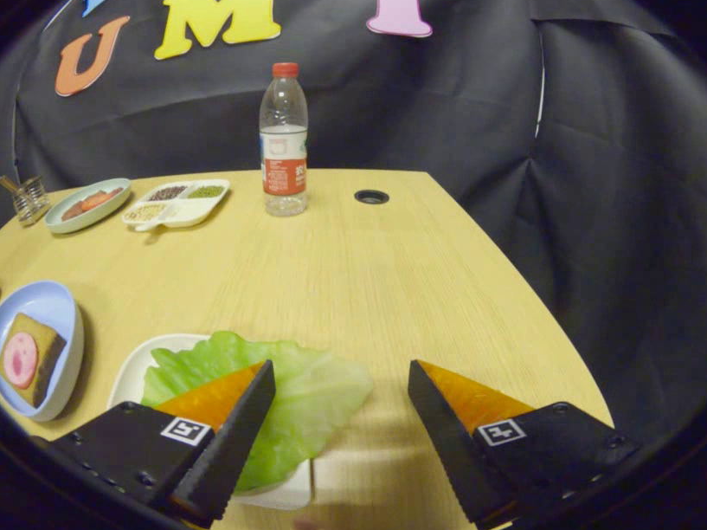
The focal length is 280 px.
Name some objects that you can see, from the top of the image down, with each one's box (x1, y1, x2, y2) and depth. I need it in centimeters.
clear plastic bottle: [260, 62, 308, 217]; 30.2 cm
white divided tray: [122, 179, 230, 228]; 36.7 cm
green lettuce leaf: [142, 332, 373, 493]; 15.2 cm

